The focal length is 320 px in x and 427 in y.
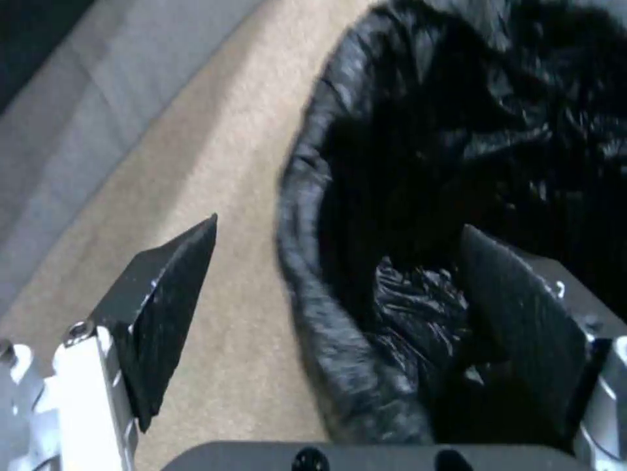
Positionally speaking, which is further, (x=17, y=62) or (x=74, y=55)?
(x=74, y=55)

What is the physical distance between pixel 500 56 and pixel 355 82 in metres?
0.11

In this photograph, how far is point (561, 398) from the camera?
84mm

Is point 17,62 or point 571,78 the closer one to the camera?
point 571,78

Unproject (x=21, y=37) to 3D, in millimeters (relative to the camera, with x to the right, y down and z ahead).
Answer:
(-246, -124, 264)

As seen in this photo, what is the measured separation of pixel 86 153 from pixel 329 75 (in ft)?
1.31

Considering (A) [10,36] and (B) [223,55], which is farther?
(B) [223,55]

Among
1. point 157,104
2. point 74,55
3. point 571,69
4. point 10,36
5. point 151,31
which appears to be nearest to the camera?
point 571,69

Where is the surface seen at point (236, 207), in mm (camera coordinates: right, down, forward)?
(-113, -31, 466)

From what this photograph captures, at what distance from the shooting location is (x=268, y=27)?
1.991ft

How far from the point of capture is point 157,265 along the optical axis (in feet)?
0.33

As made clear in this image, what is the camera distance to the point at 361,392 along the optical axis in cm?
10.6

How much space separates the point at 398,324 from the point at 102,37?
17.49 inches

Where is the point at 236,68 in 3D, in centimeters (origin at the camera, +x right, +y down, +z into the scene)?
(-13.9, -22.4, 56.7)

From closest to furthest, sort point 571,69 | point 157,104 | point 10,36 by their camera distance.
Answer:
1. point 571,69
2. point 10,36
3. point 157,104

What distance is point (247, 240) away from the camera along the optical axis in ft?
1.47

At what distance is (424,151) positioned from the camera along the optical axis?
26.4cm

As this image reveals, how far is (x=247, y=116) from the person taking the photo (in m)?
0.53

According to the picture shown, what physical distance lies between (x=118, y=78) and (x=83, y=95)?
5.0cm

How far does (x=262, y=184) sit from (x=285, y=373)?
0.21 m

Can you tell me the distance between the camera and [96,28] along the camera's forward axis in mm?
369

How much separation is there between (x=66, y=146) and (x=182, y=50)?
20.3 centimetres

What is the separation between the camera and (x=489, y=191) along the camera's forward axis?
0.28m
